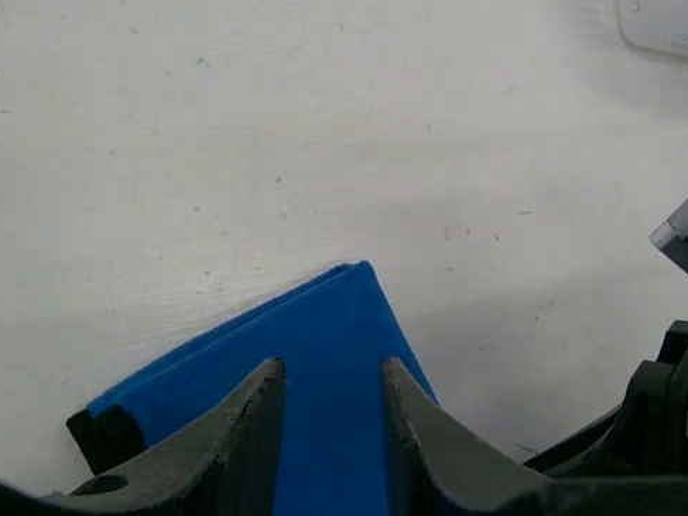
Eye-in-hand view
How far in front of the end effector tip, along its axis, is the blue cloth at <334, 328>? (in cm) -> 7.3cm
